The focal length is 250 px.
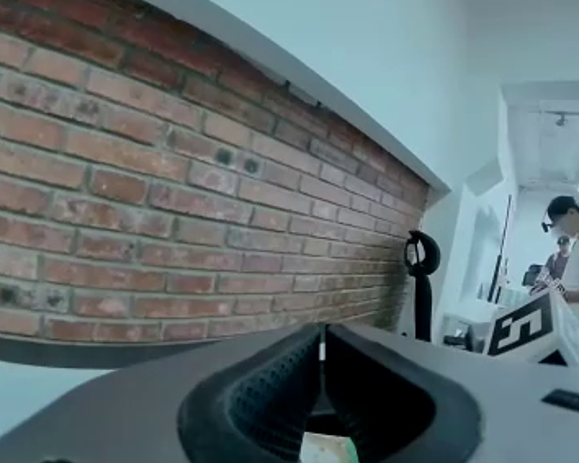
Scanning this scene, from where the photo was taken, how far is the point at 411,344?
0.277 ft

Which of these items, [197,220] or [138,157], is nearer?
[138,157]

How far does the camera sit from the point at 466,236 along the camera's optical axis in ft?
3.986

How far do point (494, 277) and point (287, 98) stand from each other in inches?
87.98

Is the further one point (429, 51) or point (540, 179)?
point (540, 179)

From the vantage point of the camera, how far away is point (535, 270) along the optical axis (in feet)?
10.224

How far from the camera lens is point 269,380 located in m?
0.077

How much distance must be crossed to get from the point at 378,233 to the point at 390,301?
405 mm

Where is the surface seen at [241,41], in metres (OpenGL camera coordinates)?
(-0.105, 0.369, -0.404)

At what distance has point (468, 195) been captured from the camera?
1.136 meters

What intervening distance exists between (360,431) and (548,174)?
626.1 centimetres

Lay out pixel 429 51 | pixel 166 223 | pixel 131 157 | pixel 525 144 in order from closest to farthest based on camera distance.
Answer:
pixel 131 157 → pixel 166 223 → pixel 429 51 → pixel 525 144

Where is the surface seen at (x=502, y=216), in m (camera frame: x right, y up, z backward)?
(2.510, 0.120, -2.296)

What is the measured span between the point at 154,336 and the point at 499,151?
1.565 meters

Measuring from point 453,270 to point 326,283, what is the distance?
0.821 m

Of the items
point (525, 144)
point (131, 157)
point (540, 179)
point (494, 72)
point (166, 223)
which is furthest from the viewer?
point (540, 179)

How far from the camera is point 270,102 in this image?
1.831 feet

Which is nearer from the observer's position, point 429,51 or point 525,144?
point 429,51

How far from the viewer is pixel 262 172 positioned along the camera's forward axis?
0.592 meters

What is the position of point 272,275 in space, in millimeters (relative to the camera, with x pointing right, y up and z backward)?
(-47, -120, -674)

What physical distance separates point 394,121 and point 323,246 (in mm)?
454

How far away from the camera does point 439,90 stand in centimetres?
84.2

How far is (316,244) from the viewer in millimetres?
753
